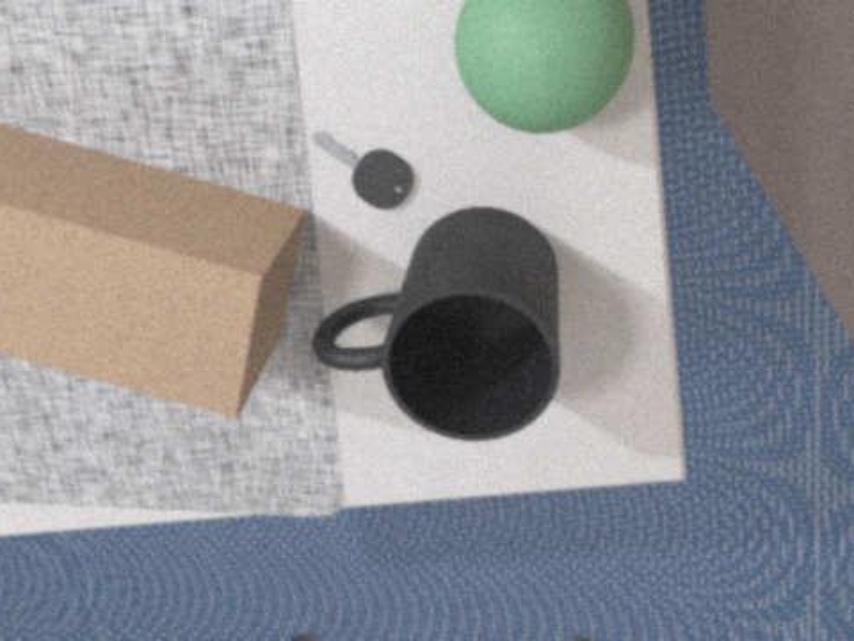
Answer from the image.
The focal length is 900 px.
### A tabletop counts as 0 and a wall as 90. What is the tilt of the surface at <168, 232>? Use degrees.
Around 90 deg.

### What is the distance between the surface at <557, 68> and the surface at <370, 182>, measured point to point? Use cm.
Around 12.0 centimeters.

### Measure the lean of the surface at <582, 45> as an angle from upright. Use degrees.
Around 65 deg.

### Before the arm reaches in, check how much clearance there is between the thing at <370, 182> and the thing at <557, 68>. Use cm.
Around 5.4 centimeters.

